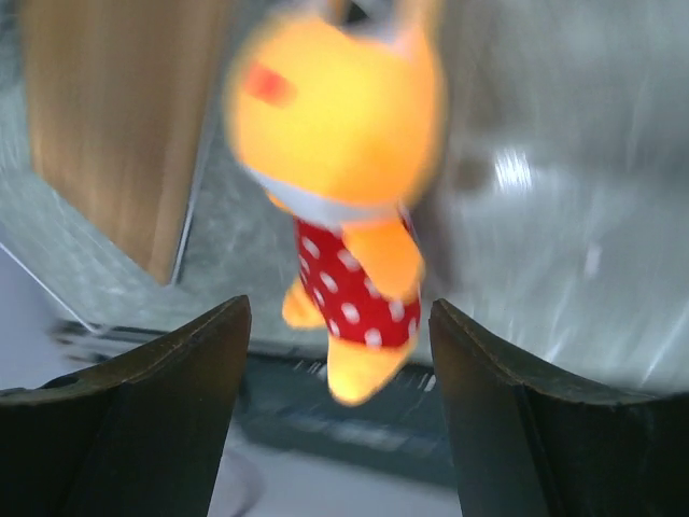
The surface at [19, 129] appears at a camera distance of 41.5 cm.
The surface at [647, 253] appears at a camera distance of 19.4 cm.
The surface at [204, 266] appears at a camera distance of 37.9 cm.
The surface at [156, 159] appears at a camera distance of 32.1 cm.
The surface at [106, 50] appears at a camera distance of 29.0 cm.
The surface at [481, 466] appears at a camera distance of 8.7 cm.
